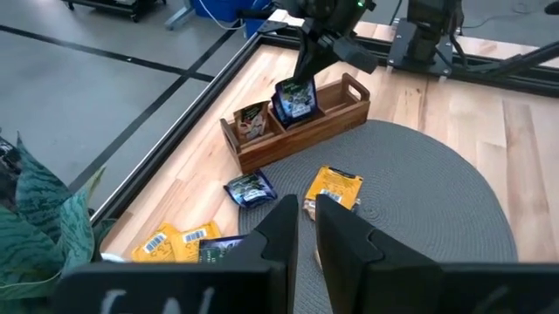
Query: fingertips to the dark blue packet at pixel x=249, y=188 under 70 cm? Answer yes or no.
Result: Yes
Query: Side of the wooden tray at pixel x=257, y=153 with respect to the end effector: left or right?
Result: That's left.
Query: How much lateral travel brings the tool tip in line with the brown packet at pixel x=251, y=117? No need to be exact.
Result: Around 6 cm to the left.
Query: How far off is the yellow packet at pixel x=154, y=252 from the fingertips in each gripper direction? No need to be exact.
Result: 18 cm to the left, 19 cm down and 21 cm forward, relative to the hand.
Query: gripper pushed 70 cm where it points... still short of the brown packet at pixel x=251, y=117? Answer yes or no.
Result: No
Query: In this picture, how far from the camera is the wooden tray at pixel x=257, y=153? No need to be exact.
Result: 43 cm.
